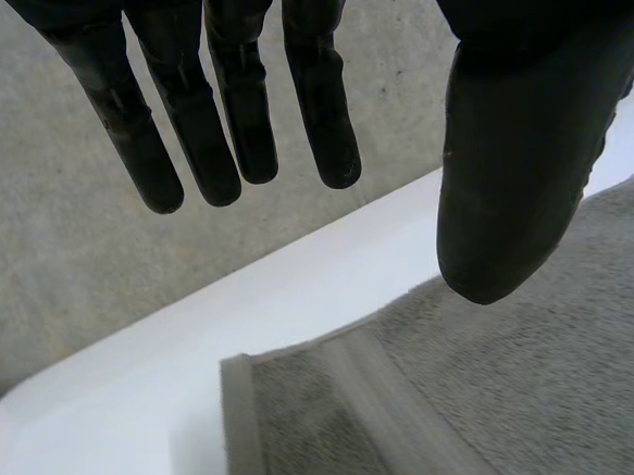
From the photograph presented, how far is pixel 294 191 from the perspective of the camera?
63.9 centimetres

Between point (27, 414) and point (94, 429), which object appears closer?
point (94, 429)

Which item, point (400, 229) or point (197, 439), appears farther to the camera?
point (400, 229)

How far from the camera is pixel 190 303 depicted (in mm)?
569

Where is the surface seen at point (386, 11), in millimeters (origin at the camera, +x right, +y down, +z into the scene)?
(105, -344, 652)

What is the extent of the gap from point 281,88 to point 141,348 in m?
0.395

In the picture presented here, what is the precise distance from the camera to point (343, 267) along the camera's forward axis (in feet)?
1.604

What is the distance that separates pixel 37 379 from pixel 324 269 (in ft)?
1.278

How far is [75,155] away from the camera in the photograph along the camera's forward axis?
53.0cm

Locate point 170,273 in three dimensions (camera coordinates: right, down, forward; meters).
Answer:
(-0.205, 0.050, 0.591)

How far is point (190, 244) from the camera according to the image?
23.45 inches

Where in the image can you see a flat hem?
[238, 437]

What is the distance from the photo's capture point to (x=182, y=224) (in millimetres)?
588

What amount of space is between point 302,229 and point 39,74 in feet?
1.280

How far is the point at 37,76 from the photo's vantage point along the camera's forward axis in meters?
0.504

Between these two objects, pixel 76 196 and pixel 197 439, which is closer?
pixel 197 439

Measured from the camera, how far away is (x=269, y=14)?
59.1cm

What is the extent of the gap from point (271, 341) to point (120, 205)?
0.303m
